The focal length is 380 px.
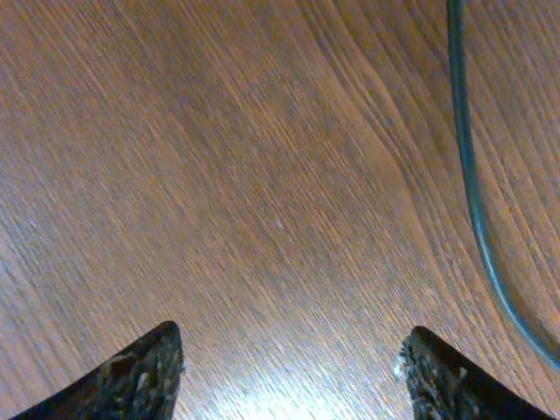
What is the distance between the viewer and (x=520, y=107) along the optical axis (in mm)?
120

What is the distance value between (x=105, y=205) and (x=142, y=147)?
25mm

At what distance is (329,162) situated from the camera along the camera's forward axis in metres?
0.128

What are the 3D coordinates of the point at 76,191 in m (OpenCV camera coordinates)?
(-0.071, -0.006, 0.136)

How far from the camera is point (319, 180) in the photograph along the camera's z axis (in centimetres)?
12.9

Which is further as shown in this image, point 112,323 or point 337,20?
point 112,323

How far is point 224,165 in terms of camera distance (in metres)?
0.130

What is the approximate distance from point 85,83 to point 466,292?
15.0 cm

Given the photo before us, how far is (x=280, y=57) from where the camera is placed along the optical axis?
0.402ft

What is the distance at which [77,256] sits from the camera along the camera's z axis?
140 mm

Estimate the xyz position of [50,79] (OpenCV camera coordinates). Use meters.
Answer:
(-0.076, -0.043, 0.130)

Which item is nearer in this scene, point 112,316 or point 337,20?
point 337,20

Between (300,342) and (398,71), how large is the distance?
101mm

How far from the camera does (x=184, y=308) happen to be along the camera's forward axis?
0.463 feet

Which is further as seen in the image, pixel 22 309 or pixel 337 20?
pixel 22 309

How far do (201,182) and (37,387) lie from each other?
0.106 m

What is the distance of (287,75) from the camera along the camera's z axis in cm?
12.3
